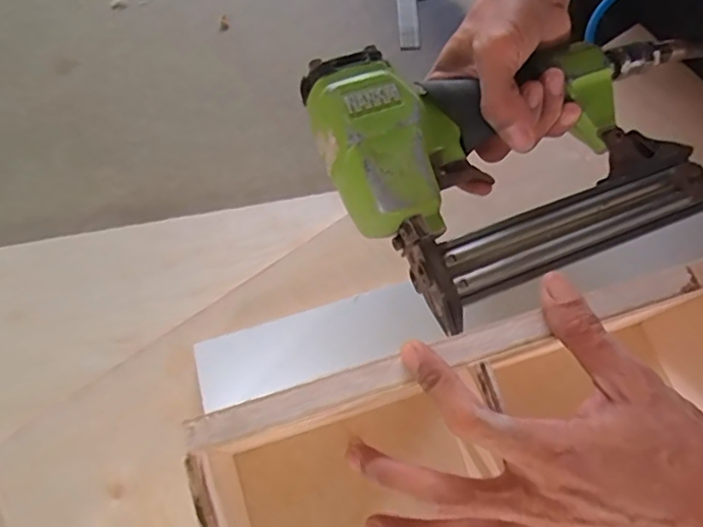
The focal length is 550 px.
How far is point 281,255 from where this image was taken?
40.1cm

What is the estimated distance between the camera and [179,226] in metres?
0.414

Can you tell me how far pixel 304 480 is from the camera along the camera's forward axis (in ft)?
1.156

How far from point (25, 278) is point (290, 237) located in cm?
19.4

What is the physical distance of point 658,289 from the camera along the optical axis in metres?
0.313

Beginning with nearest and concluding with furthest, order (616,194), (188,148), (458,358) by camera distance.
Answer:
1. (458,358)
2. (616,194)
3. (188,148)

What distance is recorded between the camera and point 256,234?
1.358ft

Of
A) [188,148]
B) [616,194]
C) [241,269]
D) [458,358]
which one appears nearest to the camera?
[458,358]

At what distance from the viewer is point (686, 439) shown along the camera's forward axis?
0.256 metres

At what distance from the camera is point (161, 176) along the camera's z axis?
43.9 cm

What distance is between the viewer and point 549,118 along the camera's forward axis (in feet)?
1.131

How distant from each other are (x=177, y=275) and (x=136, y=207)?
0.244ft

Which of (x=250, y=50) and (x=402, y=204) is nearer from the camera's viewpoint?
(x=402, y=204)

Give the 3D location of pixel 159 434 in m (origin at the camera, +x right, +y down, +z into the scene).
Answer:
(-0.124, 0.108, 0.357)

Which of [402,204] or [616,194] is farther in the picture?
[616,194]

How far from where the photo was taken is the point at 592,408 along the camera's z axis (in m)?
0.276

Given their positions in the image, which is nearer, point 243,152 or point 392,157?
point 392,157

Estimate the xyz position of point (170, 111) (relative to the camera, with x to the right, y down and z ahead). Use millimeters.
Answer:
(-160, -135, 463)

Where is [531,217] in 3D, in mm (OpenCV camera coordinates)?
(107, -29, 331)

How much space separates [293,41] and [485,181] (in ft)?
0.872

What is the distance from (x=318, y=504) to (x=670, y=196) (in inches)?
11.52

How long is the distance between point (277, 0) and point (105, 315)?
0.335m

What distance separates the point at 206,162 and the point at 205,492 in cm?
27.5
